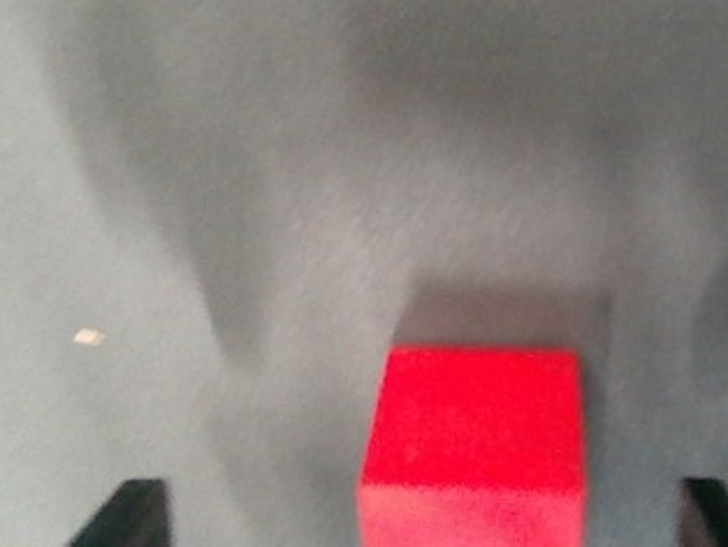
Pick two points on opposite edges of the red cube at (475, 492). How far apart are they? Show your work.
Physical span ~ 3.5 cm
Edges: (358, 489), (582, 495)
Span in pixels = sqrt((582 - 358)**2 + (495 - 489)**2) = 224 px
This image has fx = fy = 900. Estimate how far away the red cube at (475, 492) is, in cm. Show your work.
Distance = focal length * physical span / span in pixels = 900 * 3.5 / 224 = 14.1 cm
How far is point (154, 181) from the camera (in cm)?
15.6
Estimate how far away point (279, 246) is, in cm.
16.1
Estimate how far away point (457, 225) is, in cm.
15.6
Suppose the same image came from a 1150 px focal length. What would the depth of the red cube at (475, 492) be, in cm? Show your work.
Distance = focal length * physical span / span in pixels = 1150 * 3.5 / 224 = 18.0 cm
